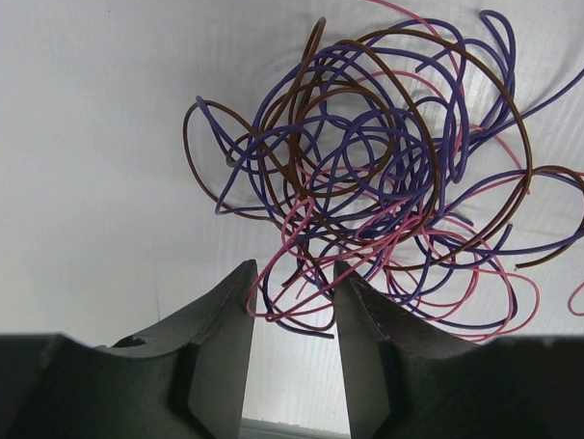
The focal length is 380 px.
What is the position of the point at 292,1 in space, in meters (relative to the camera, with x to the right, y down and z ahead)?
(0.000, -0.086, 0.149)

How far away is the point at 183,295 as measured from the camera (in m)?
0.220

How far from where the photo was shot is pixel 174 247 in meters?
0.206

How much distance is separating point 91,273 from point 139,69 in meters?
0.121

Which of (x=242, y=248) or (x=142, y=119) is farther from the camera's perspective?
(x=242, y=248)

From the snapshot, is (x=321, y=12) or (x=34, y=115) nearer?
(x=321, y=12)

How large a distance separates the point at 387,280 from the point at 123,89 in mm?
157

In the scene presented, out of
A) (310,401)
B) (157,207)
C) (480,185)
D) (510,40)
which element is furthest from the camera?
(310,401)

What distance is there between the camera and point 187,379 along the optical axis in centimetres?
6.5

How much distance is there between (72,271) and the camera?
0.722 feet

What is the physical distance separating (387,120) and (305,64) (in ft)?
0.129

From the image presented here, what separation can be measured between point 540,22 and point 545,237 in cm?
9.8

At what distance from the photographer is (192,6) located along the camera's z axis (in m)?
0.154

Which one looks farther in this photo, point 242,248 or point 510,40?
point 242,248

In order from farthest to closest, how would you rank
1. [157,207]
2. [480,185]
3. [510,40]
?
[157,207], [480,185], [510,40]

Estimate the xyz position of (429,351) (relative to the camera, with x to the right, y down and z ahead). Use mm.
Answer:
(23, 22, 62)

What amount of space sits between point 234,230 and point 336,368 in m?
0.111

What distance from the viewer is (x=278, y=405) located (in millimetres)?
255

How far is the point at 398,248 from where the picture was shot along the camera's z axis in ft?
0.632

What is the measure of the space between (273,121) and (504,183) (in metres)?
0.110

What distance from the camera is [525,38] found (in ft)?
0.480

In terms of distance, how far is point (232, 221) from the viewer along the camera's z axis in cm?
19.5

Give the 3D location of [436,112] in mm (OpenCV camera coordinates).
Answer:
(62, -46, 162)
